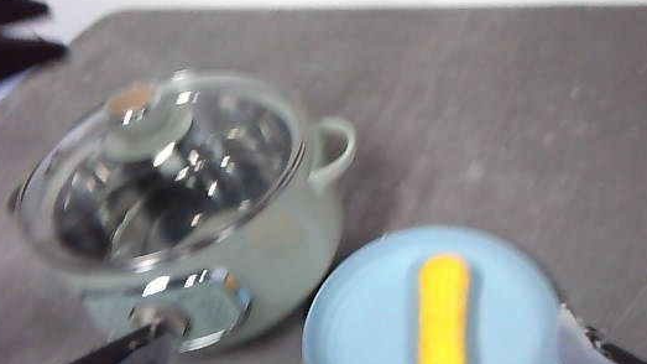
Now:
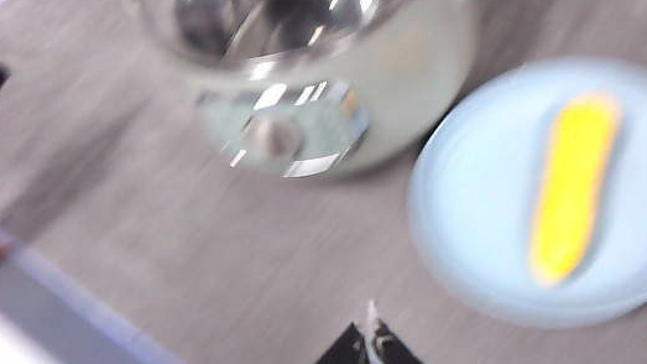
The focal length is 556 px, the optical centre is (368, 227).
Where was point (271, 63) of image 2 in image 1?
[153, 260]
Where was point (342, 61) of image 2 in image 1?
[220, 250]
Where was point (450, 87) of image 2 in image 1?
[323, 259]
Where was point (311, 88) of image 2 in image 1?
[193, 276]
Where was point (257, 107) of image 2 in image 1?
[141, 296]
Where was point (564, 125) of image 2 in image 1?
[427, 278]
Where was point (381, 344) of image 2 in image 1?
on the gripper
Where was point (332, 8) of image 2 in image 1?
[210, 194]
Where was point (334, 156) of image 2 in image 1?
[222, 331]
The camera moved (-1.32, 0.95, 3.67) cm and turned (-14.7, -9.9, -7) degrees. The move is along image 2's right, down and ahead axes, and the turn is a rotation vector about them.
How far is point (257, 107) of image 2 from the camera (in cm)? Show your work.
In image 1: (141, 296)
Lens distortion: small
Corrected for the turn = (141, 296) rotated by (14.7, 9.9, 7) degrees = (248, 131)
Shift in y = 131 - 107 = 24 px
Pixels from centre = 131 - 227 = -96 px
Depth = (focal length * move down - pixels from centre * move ahead) / shift = (556 * 0.95 - (-96) * 3.67) / 24 = (528.2 - (-352.32)) / 24 = 880.52 / 24 = 36.7 cm
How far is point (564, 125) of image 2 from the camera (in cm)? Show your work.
In image 1: (427, 278)
Lens distortion: small
Corrected for the turn = (427, 278) rotated by (14.7, 9.9, 7) degrees = (530, 147)
Shift in x = 530 - 564 = -34 px
Pixels from centre = 530 - 368 = 162 px
Depth = (focal length * move right - pixels from centre * move ahead) / shift = (556 * (-1.32) - 162 * 3.67) / (-34) = (-733.92 - 594.54) / (-34) = -1328.46 / (-34) = 39.1 cm
